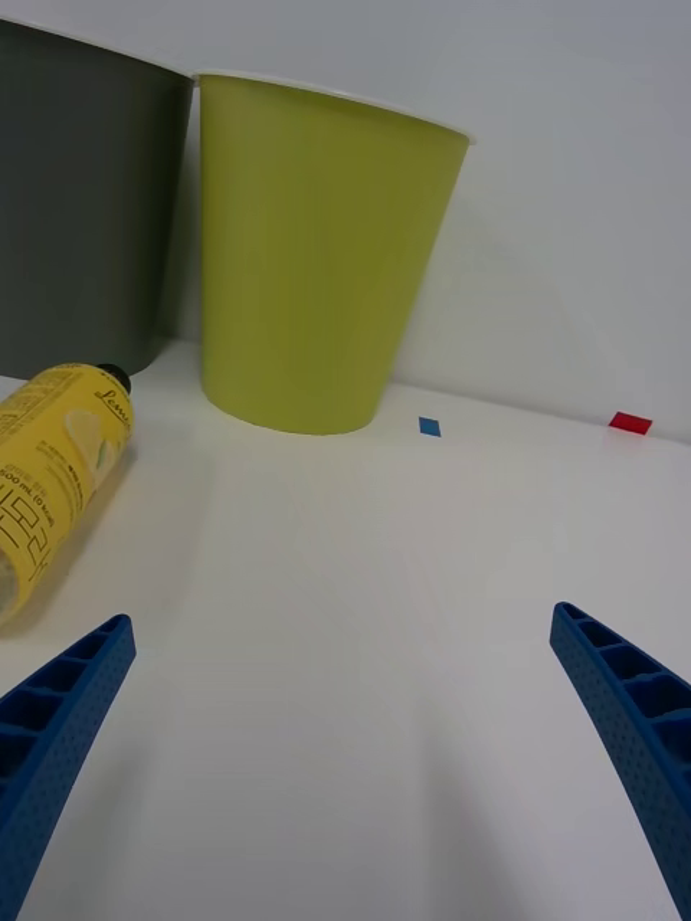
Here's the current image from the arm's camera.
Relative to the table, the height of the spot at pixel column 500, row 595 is 0 cm.
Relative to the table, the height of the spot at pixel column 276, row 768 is 0 cm.
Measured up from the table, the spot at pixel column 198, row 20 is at 28 cm.
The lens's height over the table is 19 cm.
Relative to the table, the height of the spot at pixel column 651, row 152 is 26 cm.
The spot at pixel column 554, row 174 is 23 cm above the table.
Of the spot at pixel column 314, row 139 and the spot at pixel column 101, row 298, the spot at pixel column 314, row 139 is higher.
